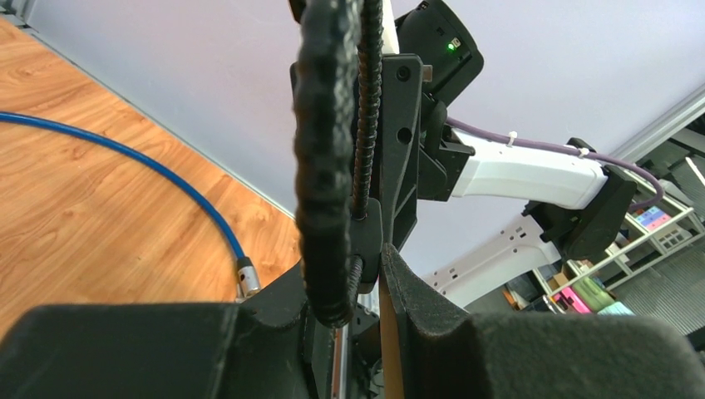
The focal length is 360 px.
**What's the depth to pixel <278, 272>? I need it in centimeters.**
Its depth is about 58.4 centimeters.

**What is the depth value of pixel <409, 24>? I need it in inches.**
It's roughly 10.4 inches from the lens.

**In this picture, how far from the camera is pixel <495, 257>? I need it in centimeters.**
48.0 centimeters or so.

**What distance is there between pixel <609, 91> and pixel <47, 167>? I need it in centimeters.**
About 90.2 centimeters apart.

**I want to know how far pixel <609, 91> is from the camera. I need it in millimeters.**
Roughly 674 millimeters from the viewpoint.

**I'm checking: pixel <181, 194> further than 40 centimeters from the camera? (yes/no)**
yes

